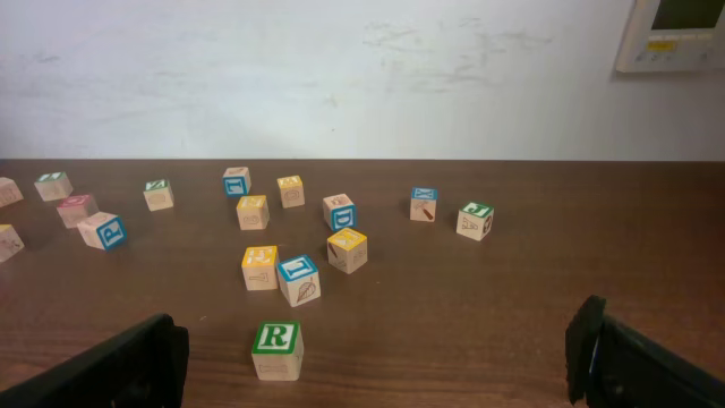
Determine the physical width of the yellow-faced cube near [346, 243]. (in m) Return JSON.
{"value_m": 0.041}
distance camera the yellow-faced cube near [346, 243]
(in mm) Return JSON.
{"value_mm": 369}
